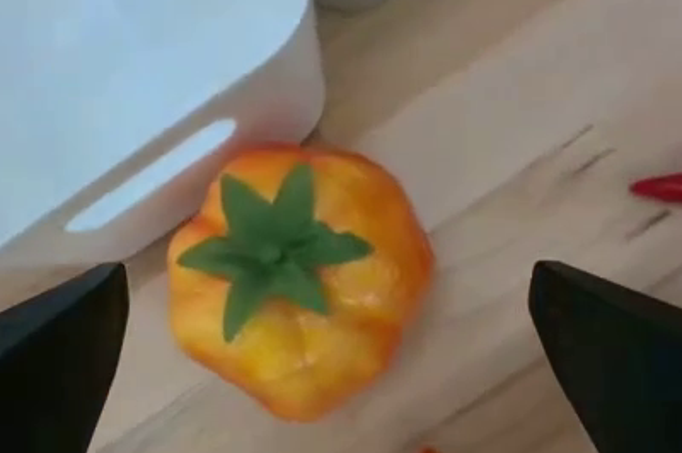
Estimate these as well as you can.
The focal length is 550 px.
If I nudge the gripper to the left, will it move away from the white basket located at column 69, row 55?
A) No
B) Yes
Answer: A)
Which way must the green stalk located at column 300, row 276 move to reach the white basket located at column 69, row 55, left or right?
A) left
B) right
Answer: A)
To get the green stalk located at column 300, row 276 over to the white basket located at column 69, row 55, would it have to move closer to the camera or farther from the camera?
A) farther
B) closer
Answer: A)
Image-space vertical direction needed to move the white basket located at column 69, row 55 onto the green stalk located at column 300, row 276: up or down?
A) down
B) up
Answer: A)
